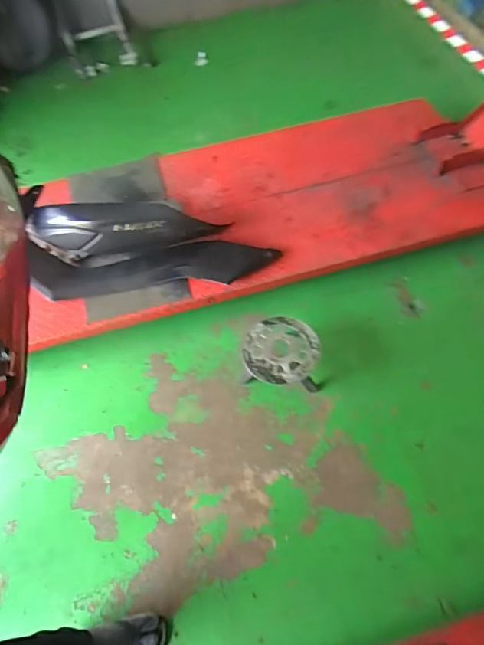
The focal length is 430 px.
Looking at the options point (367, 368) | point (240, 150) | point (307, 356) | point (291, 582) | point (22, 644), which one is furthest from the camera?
point (240, 150)

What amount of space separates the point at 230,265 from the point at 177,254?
171mm

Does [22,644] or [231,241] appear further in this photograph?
[231,241]

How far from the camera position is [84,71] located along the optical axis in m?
2.357

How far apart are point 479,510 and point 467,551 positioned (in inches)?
4.03

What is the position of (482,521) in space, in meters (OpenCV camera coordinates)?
(0.568, 0.468, 1.011)

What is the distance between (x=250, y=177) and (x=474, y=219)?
785mm

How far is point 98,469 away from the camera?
3.904ft

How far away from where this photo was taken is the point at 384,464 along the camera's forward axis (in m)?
1.130

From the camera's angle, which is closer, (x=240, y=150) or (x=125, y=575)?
(x=125, y=575)

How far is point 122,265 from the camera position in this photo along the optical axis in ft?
4.508

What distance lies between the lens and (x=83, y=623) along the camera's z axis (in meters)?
0.993

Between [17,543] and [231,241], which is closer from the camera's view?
[17,543]

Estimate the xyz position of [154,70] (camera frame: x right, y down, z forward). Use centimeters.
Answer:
(-49.4, -141.8, 241.9)

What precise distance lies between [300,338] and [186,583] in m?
0.681

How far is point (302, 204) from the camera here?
4.898ft

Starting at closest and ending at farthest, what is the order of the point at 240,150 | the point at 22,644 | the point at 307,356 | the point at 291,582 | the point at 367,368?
the point at 22,644
the point at 291,582
the point at 307,356
the point at 367,368
the point at 240,150

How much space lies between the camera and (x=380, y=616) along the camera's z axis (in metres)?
0.962

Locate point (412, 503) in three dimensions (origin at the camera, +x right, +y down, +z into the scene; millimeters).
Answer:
(423, 450, 1066)

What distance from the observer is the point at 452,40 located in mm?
2276

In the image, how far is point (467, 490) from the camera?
3.482 ft

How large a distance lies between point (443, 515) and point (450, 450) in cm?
17.2

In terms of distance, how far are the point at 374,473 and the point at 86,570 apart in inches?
30.08
